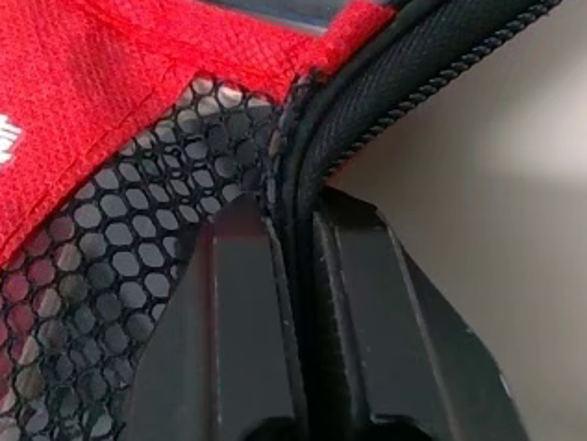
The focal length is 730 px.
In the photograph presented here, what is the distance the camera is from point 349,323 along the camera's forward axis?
0.069 metres

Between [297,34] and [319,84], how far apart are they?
18 millimetres

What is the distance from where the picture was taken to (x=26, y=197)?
0.103 metres

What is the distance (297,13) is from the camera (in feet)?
0.369

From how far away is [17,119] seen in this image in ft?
0.352

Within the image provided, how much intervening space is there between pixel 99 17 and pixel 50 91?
1.6cm

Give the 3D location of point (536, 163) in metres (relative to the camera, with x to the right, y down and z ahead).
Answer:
(0.034, -0.008, 0.107)

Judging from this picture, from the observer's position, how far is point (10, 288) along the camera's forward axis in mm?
101

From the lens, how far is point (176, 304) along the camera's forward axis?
72 mm

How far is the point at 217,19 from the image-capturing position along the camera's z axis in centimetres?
10.9

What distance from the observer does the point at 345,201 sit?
83 mm

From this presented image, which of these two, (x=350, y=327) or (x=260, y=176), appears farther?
(x=260, y=176)

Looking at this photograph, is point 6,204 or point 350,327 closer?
point 350,327

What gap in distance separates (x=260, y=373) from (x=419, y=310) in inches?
0.66

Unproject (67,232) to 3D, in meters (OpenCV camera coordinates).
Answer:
(-0.032, 0.002, 0.102)

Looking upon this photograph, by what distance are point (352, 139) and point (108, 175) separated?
38mm

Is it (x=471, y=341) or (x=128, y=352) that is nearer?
(x=471, y=341)

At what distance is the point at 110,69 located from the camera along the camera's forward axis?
0.365 feet

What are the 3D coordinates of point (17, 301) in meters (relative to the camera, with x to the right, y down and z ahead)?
(-0.039, 0.012, 0.100)

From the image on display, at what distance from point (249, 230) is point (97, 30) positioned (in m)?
0.054

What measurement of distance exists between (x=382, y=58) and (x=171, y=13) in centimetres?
4.4
